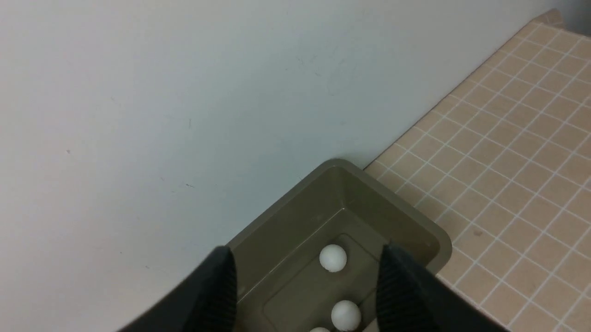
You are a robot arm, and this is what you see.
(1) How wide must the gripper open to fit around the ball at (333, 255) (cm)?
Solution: Approximately 3.8cm.
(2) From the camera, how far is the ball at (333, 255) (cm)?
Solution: About 58.3cm.
